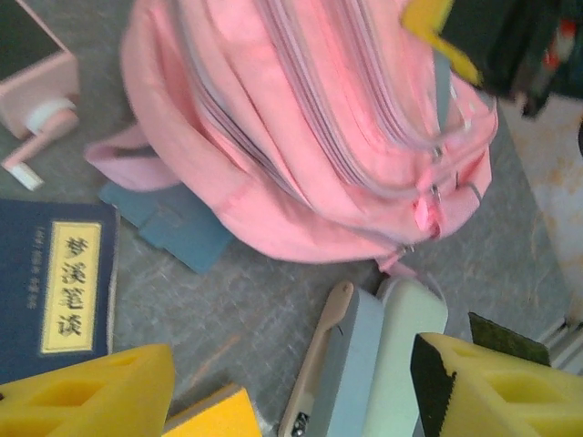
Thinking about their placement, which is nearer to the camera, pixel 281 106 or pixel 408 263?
pixel 281 106

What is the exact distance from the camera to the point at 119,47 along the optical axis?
31.4cm

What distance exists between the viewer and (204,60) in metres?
0.21

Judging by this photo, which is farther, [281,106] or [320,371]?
[320,371]

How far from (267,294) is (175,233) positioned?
10.3cm

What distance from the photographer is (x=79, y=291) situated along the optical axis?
257mm

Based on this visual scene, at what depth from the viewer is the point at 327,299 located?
363mm

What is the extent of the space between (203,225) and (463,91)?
24.6 centimetres

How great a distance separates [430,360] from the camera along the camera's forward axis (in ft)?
0.24

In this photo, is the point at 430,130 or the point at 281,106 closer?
the point at 281,106

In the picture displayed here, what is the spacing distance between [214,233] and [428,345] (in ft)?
0.82

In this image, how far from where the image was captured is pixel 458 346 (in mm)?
73

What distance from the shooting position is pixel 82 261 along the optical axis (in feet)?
0.86

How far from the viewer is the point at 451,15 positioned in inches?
8.01

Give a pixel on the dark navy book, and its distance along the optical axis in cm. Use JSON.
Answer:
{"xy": [55, 291], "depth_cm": 25.1}

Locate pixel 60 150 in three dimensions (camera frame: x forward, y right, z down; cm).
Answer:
(27.8, -17.8, -5.4)

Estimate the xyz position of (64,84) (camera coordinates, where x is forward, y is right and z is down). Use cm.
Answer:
(24.4, -15.3, -9.3)

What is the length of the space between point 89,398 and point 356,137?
21.4cm
